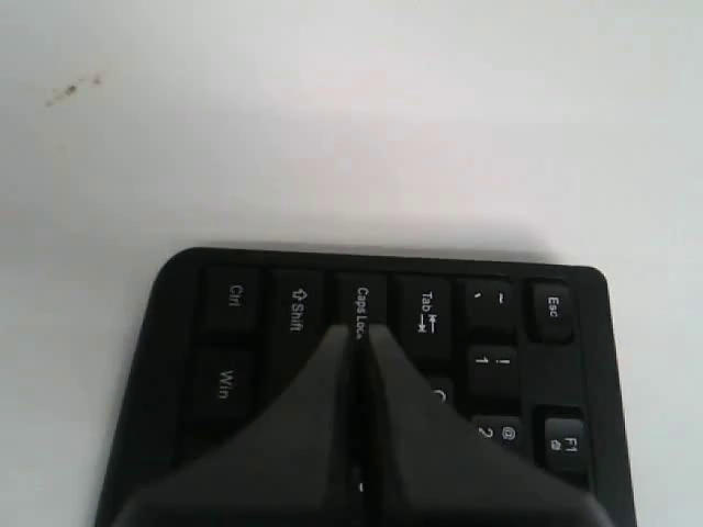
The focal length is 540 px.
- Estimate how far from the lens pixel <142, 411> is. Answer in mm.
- The camera is 152 mm from pixel <142, 411>.
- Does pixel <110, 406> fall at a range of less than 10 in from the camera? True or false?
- true
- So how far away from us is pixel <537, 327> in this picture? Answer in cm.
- It's roughly 16.2 cm from the lens.
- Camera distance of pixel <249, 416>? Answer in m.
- 0.149 m or so.
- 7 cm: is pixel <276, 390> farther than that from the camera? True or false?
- true
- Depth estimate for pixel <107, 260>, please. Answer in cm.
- About 17.8 cm.
